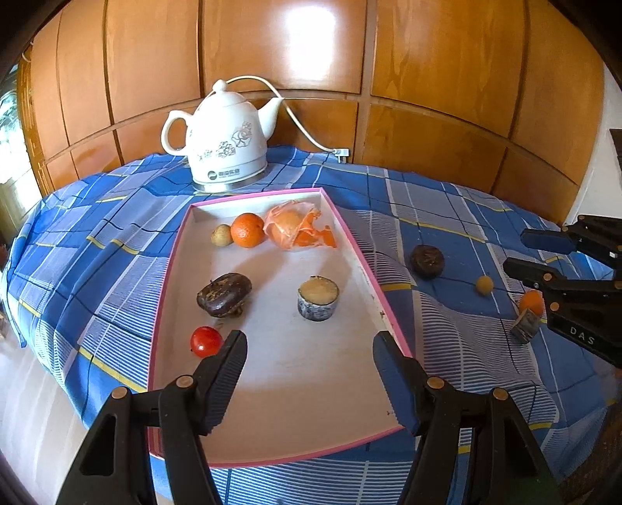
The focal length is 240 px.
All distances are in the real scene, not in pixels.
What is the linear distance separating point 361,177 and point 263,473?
0.471 metres

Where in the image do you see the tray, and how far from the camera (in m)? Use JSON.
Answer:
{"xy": [171, 272], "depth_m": 0.211}

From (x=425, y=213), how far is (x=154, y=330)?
40.2 cm

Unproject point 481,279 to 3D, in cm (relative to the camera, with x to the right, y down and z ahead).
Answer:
(21.1, 1.0, 23.8)

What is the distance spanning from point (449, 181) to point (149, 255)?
642 mm

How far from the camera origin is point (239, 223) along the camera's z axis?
24.8 cm

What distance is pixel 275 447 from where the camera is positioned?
0.426 feet

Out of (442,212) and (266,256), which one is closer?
(266,256)

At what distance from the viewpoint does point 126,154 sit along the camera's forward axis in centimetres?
55.2

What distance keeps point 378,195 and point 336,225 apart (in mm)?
166

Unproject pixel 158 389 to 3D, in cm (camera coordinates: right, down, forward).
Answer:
(-11.1, 8.7, 13.5)

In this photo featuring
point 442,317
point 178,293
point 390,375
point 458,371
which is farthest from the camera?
point 178,293

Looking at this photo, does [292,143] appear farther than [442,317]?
Yes

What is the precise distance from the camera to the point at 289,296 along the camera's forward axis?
0.223 m

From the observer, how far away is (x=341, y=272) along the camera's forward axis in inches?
9.67

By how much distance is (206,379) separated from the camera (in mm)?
74

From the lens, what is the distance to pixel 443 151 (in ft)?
1.468

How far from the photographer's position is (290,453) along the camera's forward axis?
0.127 metres
